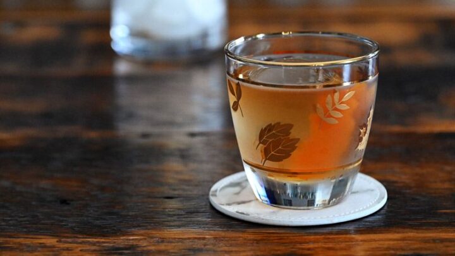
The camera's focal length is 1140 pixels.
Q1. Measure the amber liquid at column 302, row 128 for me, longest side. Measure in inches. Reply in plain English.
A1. Lengthwise, the amber liquid at column 302, row 128 comes in at around 2.9 in.

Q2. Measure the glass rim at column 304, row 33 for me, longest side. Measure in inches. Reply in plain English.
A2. Lengthwise, the glass rim at column 304, row 33 comes in at around 3.5 in.

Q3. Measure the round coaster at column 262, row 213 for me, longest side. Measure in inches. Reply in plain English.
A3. Lengthwise, the round coaster at column 262, row 213 comes in at around 3.8 in.

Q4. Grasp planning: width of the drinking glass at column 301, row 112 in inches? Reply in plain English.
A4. The breadth of the drinking glass at column 301, row 112 is about 3.1 in.

